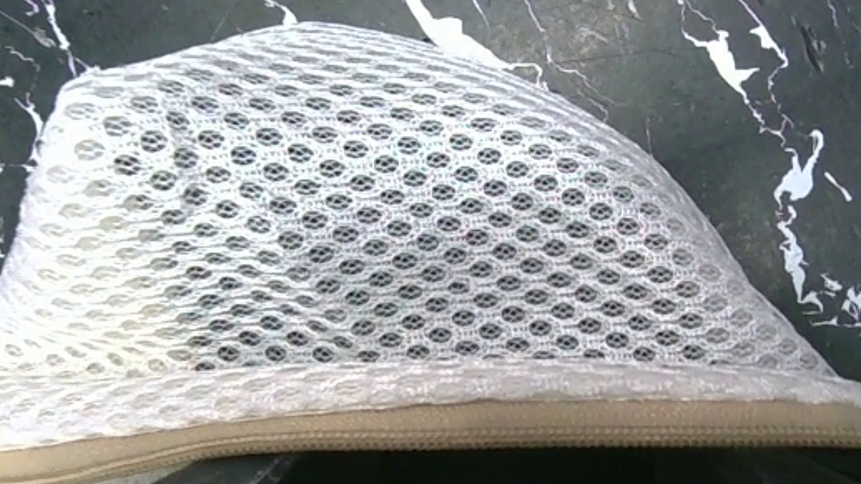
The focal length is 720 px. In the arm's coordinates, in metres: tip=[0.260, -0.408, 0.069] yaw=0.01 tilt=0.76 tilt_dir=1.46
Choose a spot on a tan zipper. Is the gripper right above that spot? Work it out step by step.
Tan zipper: at (564, 423)
Where the gripper would land: (497, 349)
Offset right in the image ≈ 0.002 m
Offset up in the image ≈ 0.009 m, ignoring height (the point only appears below the landing spot because of the viewpoint)
Image right, in the arm's axes = (cos(yaw), sin(yaw)) = (cos(0.01), sin(0.01)) = (1.000, 0.010)
Image up, in the arm's axes = (-sin(yaw), cos(yaw)) = (-0.010, 1.000)
Move = offset right · image right + offset up · image up = 0.002 · (1.000, 0.010) + 0.009 · (-0.010, 1.000) = (0.002, 0.009) m
New position = tip + move = (0.260, -0.408) + (0.002, 0.009) = (0.262, -0.399) m
Length of the move = √(0.002² + 0.009²) = 0.009 m
Lined up (within 0.02 m)? 0.009 < 0.02, so yes
